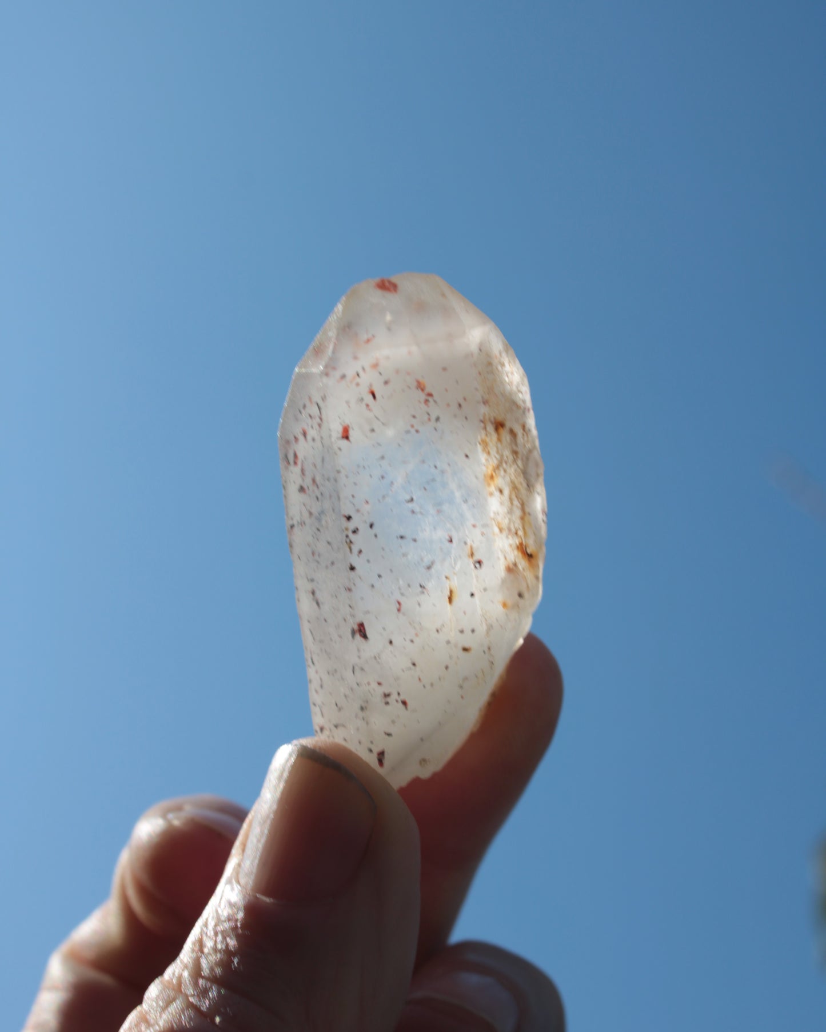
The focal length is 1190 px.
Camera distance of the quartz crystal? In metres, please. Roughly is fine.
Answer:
Approximately 0.13 metres
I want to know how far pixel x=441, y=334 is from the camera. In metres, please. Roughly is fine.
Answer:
Approximately 0.13 metres
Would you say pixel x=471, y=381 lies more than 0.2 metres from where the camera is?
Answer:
No
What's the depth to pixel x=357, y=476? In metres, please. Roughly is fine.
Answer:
Approximately 0.13 metres
